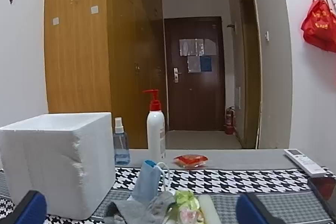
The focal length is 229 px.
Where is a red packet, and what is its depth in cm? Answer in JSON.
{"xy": [191, 159], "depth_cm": 56.7}
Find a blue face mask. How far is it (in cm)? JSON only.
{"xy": [147, 180], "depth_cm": 39.4}
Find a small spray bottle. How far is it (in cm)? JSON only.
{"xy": [121, 144], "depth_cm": 62.3}
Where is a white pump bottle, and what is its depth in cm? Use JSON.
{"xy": [156, 131], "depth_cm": 55.5}
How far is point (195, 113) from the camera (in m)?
4.03
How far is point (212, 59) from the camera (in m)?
3.76
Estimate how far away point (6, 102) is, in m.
1.37
